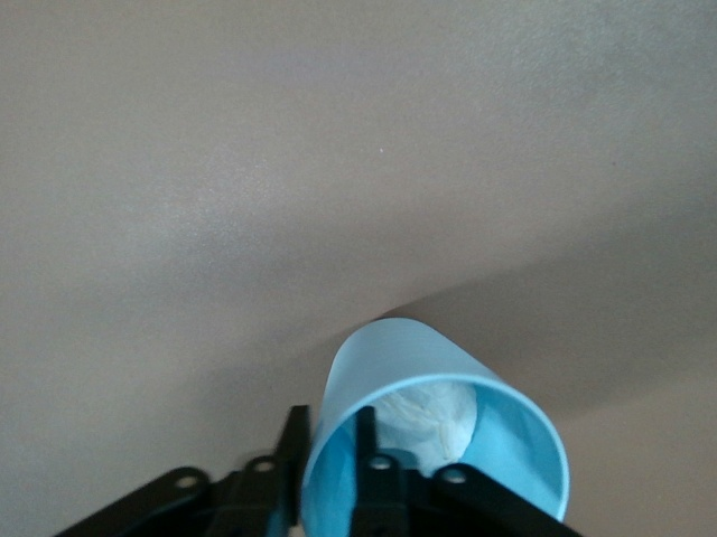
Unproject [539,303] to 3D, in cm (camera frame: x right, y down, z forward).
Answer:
(7.8, 1.5, 18.8)

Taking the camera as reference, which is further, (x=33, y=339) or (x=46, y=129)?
(x=33, y=339)

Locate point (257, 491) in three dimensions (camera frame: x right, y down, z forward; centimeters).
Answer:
(-2.5, 5.4, 10.5)

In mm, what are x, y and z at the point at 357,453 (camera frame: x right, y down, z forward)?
(-1, 54, 126)

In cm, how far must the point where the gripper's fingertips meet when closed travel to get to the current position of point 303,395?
6.0

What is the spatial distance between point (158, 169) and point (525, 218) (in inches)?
6.51

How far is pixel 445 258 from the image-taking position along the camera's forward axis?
19.0cm

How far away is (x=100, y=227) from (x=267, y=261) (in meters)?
0.086

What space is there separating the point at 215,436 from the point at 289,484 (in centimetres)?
13.4

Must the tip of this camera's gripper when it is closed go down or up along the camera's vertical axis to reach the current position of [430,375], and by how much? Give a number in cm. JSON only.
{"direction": "up", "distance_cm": 2.9}

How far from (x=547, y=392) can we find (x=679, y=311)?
64mm

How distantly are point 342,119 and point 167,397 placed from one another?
173mm

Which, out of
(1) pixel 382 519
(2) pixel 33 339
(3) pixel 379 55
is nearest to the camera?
(1) pixel 382 519

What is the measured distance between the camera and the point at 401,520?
87mm

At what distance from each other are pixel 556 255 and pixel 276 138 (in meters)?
0.129

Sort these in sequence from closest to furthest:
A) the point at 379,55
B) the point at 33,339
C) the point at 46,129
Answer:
the point at 379,55, the point at 46,129, the point at 33,339

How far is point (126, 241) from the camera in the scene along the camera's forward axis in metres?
0.212

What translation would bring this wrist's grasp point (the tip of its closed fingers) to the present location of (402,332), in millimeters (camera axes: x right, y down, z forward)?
(27, -35, 11)

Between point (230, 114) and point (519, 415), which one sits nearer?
point (519, 415)

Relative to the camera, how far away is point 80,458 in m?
0.257

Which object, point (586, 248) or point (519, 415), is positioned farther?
point (586, 248)

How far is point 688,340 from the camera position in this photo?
0.182 m

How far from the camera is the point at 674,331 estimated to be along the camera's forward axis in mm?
182

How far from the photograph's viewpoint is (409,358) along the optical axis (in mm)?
143

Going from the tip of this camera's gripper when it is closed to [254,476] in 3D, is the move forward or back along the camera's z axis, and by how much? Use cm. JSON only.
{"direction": "back", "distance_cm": 5.1}

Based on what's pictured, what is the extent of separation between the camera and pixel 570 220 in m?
0.176

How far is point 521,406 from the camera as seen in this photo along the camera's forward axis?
0.492 feet
